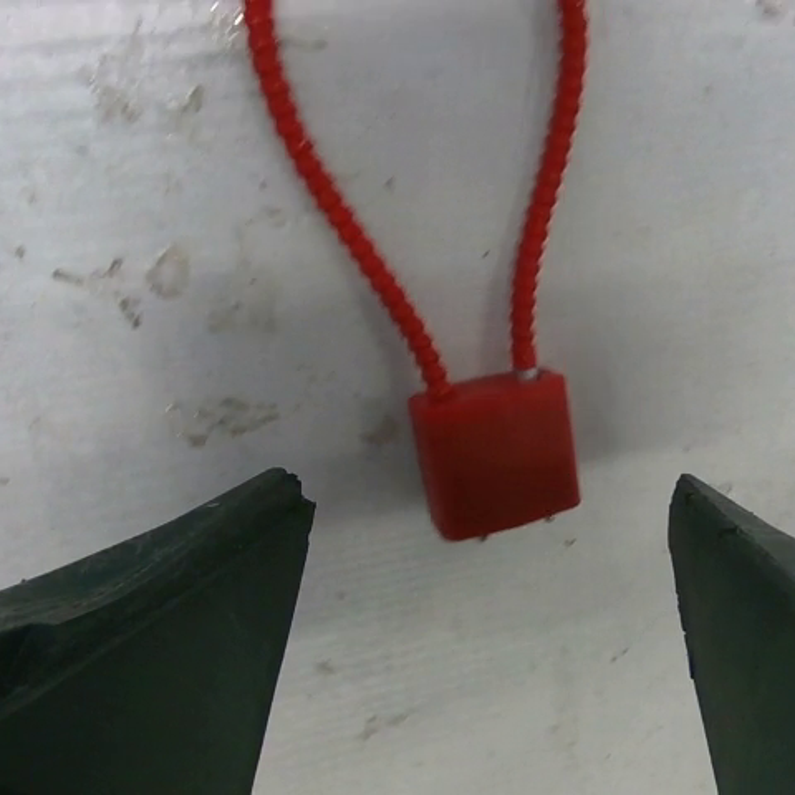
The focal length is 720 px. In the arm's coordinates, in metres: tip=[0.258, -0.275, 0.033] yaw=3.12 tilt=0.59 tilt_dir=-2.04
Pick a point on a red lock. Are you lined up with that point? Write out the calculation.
Red lock: pixel (492, 434)
Spot straight below the gripper: (477, 479)
Offset right in the image ~ 0.003 m
Offset up in the image ~ 0.009 m
Image right, in the arm's axes = (cos(yaw), sin(yaw)) = (cos(3.12), sin(3.12)) = (-1.000, 0.022)
Image up, in the arm's axes = (-sin(yaw), cos(yaw)) = (-0.022, -1.000)
Move = offset right * image right + offset up * image up = 0.003 * (-1.000, 0.022) + 0.009 * (-0.022, -1.000) = (-0.003, -0.009) m
Goal = tip + move = (0.258, -0.275) + (-0.003, -0.009) = (0.255, -0.284) m
Length of the move = sqrt((-0.003)**2 + (-0.009)**2) = 0.009 m
Lined up (within 0.02 m)? 0.009 < 0.02, so yes
